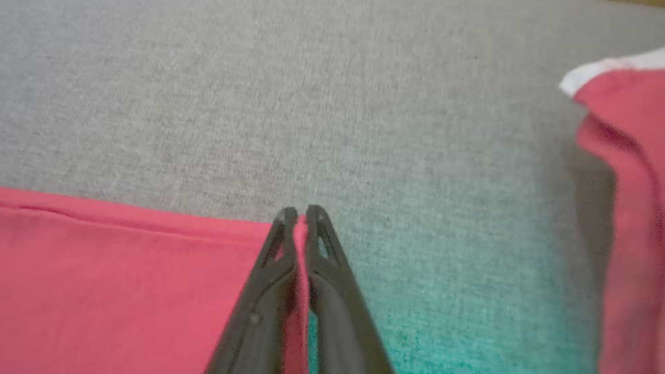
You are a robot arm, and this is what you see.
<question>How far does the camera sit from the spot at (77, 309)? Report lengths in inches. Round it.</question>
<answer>roughly 3 inches</answer>
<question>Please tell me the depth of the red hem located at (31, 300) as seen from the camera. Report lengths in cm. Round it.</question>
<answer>roughly 9 centimetres</answer>
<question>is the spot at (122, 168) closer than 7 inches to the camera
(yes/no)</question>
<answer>yes</answer>
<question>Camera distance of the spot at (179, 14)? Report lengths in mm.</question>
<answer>roughly 162 millimetres</answer>
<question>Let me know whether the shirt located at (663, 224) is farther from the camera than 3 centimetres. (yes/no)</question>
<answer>yes</answer>
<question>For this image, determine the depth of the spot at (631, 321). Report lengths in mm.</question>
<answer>roughly 73 millimetres</answer>
